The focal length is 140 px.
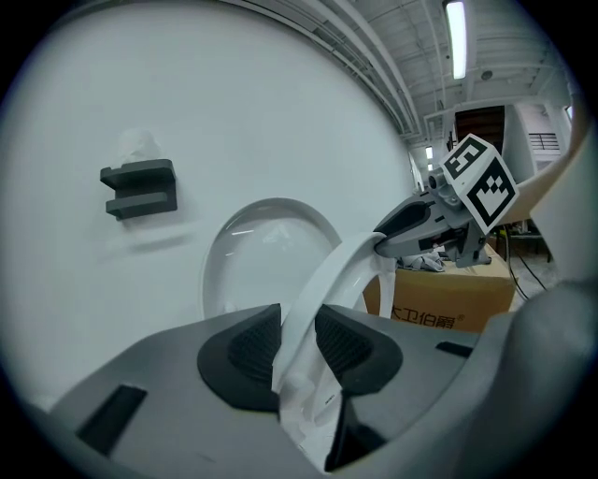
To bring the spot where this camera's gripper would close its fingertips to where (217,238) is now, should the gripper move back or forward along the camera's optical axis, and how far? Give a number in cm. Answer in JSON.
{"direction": "forward", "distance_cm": 7.5}

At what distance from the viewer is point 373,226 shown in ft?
3.124

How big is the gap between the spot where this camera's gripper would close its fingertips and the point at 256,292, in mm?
154

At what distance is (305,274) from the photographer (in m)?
0.310

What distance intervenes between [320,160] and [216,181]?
0.477 metres

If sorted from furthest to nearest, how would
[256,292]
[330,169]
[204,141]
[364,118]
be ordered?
[364,118]
[330,169]
[204,141]
[256,292]

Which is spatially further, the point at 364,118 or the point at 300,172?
the point at 364,118

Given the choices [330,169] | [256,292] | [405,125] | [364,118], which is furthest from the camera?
[405,125]

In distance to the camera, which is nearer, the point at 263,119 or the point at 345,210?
the point at 263,119

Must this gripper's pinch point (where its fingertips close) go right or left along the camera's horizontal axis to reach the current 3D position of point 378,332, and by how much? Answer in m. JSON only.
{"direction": "right", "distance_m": 0.031}

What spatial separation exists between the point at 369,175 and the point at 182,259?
1202 millimetres

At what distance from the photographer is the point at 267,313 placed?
0.272 ft

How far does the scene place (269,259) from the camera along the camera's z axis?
0.865ft

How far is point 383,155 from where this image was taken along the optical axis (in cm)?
126.2

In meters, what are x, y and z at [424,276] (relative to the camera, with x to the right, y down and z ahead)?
(0.533, 0.165, 0.456)

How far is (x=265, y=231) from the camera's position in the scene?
10.55 inches

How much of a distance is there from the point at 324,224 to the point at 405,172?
284.5 cm

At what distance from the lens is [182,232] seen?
1.005ft

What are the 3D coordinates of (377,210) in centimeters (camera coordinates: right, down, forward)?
(64.7, -20.8, 102.2)

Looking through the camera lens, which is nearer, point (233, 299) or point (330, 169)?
point (233, 299)

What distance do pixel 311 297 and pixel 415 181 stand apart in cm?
421.4

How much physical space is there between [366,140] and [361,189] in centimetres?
56.6

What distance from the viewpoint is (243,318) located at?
7.0 cm

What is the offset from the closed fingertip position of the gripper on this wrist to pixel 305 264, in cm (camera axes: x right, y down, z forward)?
(1.1, 0.9, 20.5)

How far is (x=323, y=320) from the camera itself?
3.26 inches

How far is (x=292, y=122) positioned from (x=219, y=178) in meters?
0.432

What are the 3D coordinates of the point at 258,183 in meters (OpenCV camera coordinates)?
(-0.126, -0.175, 0.437)
